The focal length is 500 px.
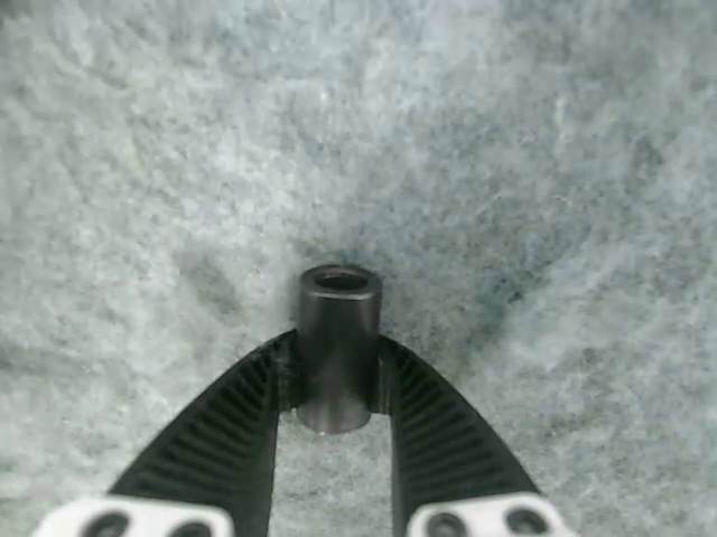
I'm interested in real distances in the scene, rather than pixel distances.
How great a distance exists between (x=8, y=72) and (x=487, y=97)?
0.318 ft

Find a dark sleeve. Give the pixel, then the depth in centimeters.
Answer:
(338,337), 10.4 centimeters

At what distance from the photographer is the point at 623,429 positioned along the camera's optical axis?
0.422 feet

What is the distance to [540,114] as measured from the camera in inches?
4.07

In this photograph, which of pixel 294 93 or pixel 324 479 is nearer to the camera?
pixel 294 93

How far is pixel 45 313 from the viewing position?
120 mm

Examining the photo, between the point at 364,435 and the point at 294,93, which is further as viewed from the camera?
the point at 364,435

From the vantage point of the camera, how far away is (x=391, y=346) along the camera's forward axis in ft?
0.384

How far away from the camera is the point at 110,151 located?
107 millimetres

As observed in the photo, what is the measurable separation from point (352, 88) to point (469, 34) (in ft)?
0.082

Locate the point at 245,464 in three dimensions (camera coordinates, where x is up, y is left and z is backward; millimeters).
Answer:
(-33, 21, -86)

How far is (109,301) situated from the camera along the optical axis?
119 mm

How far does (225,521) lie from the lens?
72 mm

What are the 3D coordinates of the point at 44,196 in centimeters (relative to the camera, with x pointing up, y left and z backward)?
(1.6, 7.1, -11.0)

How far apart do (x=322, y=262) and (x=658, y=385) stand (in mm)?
87

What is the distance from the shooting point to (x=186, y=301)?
0.390 ft

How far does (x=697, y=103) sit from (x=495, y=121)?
0.132ft
